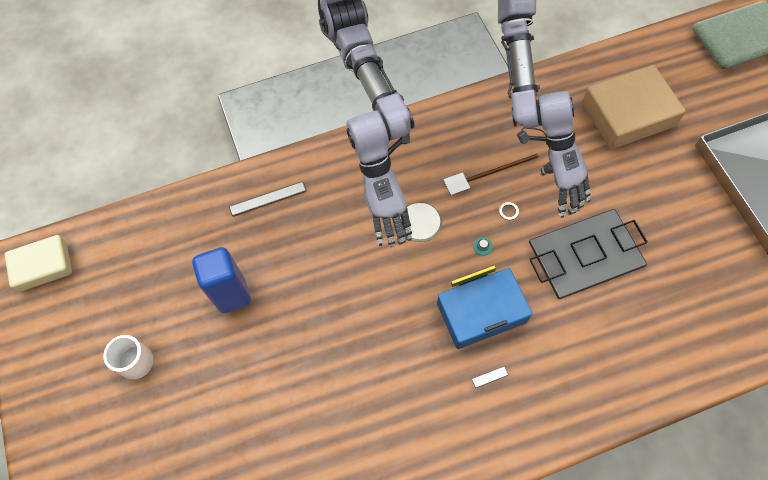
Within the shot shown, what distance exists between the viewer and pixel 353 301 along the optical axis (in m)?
1.753

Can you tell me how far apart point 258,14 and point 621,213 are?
207.3 cm

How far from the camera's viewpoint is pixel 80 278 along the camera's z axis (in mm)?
1797

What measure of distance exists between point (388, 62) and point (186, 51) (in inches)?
36.98

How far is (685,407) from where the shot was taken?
1.623 metres

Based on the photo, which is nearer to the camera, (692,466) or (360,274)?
(360,274)

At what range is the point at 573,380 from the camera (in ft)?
5.433

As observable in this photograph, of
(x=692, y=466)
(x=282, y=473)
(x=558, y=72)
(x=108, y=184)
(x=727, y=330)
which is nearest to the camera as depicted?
(x=282, y=473)

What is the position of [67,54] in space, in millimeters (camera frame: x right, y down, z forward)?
(-1463, -858, 3094)

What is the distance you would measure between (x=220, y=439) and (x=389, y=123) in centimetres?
87.2

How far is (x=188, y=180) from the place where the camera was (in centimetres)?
191.2

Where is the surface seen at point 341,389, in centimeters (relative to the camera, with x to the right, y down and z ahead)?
(-10.5, 37.1, 166.0)

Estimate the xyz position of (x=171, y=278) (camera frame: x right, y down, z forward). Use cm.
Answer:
(-56.9, 10.3, 179.1)

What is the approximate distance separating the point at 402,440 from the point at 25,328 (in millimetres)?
1020

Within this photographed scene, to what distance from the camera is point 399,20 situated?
10.268 ft

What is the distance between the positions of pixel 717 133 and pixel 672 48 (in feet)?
1.111

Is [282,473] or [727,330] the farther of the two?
[727,330]

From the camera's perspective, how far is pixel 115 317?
5.743 ft

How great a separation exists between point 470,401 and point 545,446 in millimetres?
203

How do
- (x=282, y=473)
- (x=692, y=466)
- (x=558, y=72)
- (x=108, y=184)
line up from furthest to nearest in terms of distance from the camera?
(x=108, y=184) → (x=692, y=466) → (x=558, y=72) → (x=282, y=473)

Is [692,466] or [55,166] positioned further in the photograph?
[55,166]

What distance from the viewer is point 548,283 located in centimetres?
176.0

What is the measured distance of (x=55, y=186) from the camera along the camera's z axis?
281.1 centimetres
